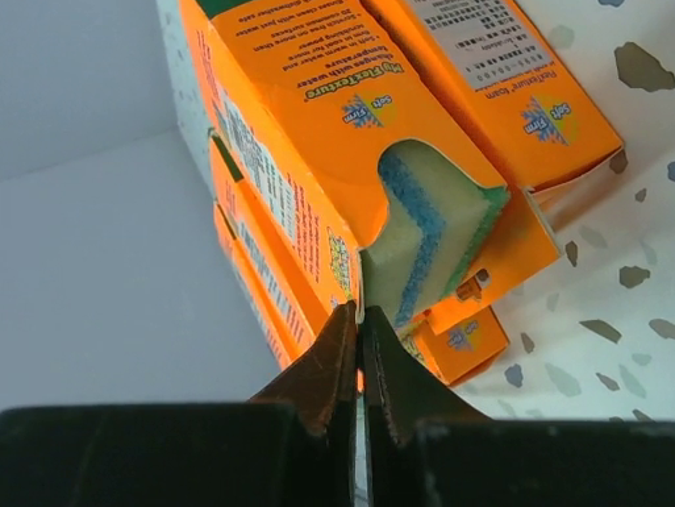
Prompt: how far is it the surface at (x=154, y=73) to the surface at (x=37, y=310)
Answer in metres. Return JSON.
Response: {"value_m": 0.436}

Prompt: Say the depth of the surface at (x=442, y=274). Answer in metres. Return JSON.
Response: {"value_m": 0.152}

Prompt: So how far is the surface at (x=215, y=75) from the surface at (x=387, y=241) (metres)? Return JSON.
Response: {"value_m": 0.090}

